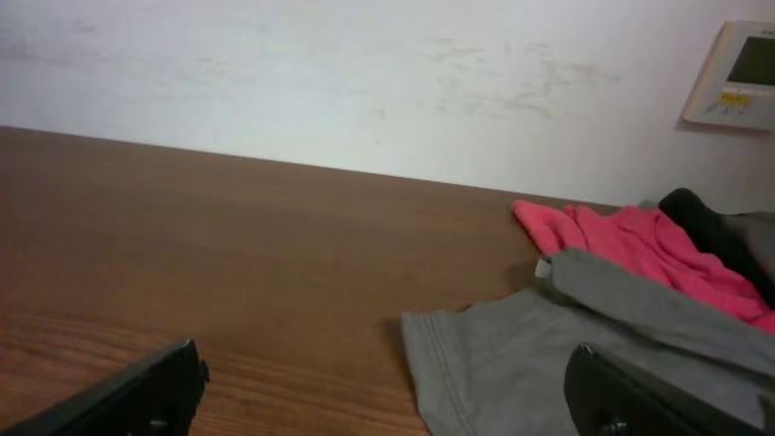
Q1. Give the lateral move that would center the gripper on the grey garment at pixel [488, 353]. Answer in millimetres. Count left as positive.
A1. -84

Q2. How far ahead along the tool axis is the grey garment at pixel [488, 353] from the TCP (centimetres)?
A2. 17.3

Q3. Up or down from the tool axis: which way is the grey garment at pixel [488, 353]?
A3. down

